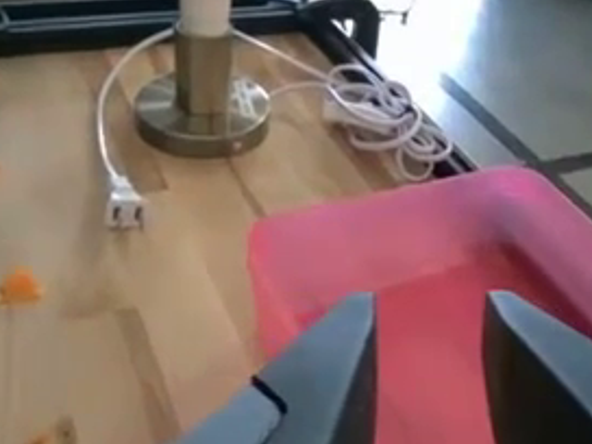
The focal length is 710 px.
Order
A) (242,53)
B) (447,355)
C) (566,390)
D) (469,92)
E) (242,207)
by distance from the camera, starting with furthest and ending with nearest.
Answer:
(469,92) → (242,53) → (242,207) → (447,355) → (566,390)

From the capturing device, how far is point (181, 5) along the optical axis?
1.555 feet

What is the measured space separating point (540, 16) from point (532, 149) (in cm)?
114.1

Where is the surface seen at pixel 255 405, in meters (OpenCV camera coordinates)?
(-0.004, 0.018, 0.071)

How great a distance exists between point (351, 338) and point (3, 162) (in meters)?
0.448

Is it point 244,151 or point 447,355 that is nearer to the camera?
point 447,355

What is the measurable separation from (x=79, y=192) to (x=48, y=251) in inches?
2.19

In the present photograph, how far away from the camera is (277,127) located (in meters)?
0.548

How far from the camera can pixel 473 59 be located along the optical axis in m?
2.625

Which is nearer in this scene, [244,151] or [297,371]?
[297,371]

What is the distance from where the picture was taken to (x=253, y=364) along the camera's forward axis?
0.372m

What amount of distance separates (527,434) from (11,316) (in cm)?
34.6

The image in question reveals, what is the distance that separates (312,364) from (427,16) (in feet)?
9.850

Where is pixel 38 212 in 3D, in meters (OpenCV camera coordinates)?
(-0.154, -0.006, 0.450)

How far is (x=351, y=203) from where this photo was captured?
0.374 metres

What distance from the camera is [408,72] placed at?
98.38 inches

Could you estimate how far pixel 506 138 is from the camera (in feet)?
7.236

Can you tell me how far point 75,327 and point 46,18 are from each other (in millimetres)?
356

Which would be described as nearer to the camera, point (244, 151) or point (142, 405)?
point (142, 405)

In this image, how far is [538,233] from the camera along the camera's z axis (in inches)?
16.44

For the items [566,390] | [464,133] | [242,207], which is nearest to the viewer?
[566,390]

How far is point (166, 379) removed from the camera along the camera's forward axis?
36.1 cm

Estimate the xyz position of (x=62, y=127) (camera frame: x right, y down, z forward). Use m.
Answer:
(-0.164, -0.068, 0.523)
